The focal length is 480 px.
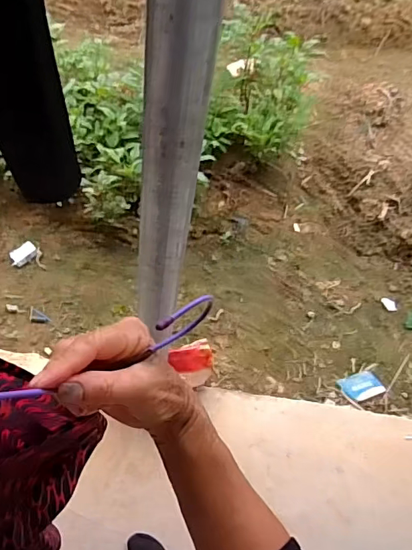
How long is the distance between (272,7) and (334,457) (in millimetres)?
2063

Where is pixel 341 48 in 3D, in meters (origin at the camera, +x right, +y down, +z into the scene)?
(0.578, -0.968, 2.576)

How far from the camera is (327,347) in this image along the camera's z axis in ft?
5.446

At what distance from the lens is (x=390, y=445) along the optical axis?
1.350 m

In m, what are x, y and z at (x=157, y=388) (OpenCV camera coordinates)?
(-0.033, 0.076, 0.310)

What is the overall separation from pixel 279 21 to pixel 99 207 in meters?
1.410

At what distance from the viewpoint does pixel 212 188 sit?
1925mm

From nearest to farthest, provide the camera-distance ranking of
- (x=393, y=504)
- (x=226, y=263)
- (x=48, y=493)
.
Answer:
(x=48, y=493) < (x=393, y=504) < (x=226, y=263)

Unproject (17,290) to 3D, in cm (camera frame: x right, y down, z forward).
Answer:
(-66.6, 5.8, 163.8)

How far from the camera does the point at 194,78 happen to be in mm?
551

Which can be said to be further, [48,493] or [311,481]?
[311,481]

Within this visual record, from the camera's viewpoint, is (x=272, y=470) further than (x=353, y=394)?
No

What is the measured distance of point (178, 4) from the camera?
497 millimetres

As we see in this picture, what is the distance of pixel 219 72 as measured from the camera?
209.7 cm

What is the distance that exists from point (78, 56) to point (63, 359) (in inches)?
77.90

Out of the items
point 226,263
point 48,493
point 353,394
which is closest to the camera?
point 48,493

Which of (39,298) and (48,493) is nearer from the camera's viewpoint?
(48,493)

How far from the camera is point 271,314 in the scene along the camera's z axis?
1698mm

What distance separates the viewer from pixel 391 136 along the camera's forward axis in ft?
7.087

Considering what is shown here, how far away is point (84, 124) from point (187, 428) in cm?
167.0

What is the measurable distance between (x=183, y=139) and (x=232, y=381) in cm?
107.5

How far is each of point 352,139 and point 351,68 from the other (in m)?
0.579

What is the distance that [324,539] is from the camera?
4.018 feet
